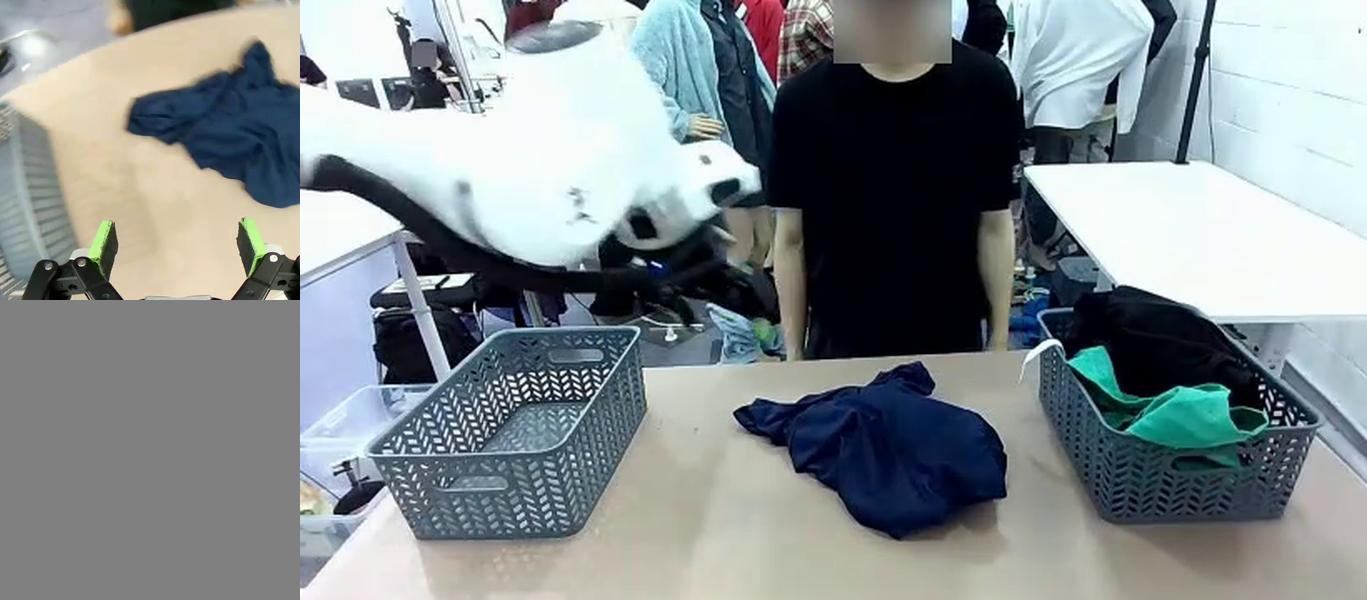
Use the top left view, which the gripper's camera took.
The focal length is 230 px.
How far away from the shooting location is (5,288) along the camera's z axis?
0.329 meters

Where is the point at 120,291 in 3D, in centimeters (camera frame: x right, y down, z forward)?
(-6.0, 26.0, 36.0)

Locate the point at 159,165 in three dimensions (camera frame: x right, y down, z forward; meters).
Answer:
(0.016, 0.026, 0.379)

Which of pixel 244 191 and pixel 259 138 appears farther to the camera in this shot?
pixel 244 191

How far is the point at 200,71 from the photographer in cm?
39.3

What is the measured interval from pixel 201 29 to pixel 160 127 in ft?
0.754

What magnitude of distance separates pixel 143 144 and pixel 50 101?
206mm

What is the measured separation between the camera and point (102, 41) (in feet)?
4.509

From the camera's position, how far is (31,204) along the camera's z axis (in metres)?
0.273

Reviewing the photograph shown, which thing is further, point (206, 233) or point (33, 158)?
point (206, 233)

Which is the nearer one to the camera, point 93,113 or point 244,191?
point 244,191

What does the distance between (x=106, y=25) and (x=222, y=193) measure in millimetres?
1458

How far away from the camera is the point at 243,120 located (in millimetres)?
302

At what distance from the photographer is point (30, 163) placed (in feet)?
1.001

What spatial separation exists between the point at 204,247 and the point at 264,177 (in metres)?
0.156

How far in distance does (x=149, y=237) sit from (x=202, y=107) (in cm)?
23.0

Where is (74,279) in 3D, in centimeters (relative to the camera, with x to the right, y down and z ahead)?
(-3.5, 5.8, 8.7)

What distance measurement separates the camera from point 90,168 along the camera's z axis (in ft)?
1.278

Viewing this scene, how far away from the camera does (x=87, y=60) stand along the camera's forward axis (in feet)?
1.370

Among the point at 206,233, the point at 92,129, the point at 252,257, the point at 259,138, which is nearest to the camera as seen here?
the point at 252,257

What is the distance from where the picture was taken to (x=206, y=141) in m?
0.336

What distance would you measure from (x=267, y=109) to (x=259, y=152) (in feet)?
0.215

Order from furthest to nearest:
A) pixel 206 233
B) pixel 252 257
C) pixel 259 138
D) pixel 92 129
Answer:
pixel 92 129, pixel 206 233, pixel 259 138, pixel 252 257
